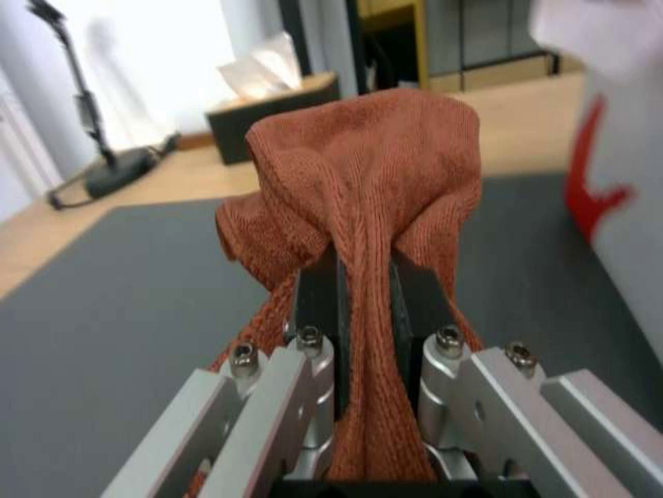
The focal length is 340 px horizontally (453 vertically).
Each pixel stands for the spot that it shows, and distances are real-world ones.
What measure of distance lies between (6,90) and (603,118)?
1.169 m

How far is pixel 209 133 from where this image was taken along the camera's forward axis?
0.779 metres

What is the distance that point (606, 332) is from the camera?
230 mm

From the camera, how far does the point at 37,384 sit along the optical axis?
0.342 m

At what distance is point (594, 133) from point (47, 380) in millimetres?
515

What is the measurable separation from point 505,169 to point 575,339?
213 mm

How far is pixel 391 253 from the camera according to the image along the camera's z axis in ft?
0.403

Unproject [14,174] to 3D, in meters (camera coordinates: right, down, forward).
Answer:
(-0.798, -0.140, 0.835)

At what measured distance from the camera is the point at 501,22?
224.6 centimetres

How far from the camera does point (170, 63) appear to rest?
753 millimetres

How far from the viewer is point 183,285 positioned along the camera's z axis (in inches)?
15.74

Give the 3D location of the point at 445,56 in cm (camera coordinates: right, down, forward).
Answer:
(82.6, -106.1, 245.6)

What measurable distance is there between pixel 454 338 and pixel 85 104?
885mm

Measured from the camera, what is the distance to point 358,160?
157mm

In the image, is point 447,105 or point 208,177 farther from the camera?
point 208,177

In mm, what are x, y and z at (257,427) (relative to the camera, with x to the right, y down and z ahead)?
(-14, 25, 63)

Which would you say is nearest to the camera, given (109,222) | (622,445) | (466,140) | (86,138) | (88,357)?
(622,445)

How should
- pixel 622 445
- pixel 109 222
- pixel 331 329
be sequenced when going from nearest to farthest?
pixel 622 445 → pixel 331 329 → pixel 109 222

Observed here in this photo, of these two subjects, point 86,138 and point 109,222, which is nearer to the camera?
point 109,222

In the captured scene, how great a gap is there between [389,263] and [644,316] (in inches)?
7.38

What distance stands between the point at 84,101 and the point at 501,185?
824mm

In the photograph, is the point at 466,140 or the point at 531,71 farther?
the point at 531,71

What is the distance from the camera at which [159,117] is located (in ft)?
2.824
